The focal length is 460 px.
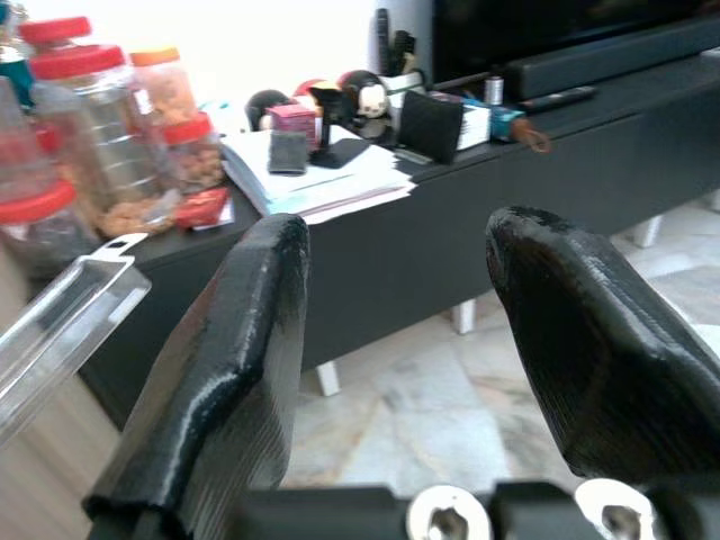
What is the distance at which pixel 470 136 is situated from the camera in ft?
2.747

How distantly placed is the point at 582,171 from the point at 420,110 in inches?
14.93

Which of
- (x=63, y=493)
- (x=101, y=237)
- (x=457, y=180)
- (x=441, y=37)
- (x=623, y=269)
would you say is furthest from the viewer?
(x=441, y=37)

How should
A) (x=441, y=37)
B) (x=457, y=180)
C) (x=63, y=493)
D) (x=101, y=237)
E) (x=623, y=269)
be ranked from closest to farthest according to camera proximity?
(x=623, y=269)
(x=63, y=493)
(x=101, y=237)
(x=457, y=180)
(x=441, y=37)

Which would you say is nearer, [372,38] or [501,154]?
[501,154]

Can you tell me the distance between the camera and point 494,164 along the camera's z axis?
0.837 metres

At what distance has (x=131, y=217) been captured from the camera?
2.299 feet

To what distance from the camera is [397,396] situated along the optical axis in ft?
3.573

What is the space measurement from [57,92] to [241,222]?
286 mm

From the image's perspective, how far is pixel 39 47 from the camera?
686 mm

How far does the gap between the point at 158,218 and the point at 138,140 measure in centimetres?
12.0

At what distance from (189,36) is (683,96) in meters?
1.035

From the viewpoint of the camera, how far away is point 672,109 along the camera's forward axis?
977mm

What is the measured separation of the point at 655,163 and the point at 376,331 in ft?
2.528

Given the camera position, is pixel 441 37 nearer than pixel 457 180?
No

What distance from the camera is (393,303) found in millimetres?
884

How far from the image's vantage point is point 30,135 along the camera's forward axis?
23.87 inches

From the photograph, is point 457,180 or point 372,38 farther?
point 372,38

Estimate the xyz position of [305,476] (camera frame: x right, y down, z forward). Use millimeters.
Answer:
(-103, 441, 943)

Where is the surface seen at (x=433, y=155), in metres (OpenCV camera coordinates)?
(0.142, -0.195, 0.829)

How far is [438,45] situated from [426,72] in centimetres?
7.7

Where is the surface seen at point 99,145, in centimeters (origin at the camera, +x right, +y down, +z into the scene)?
(-35.8, -16.5, 64.1)

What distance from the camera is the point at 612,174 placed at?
0.999m
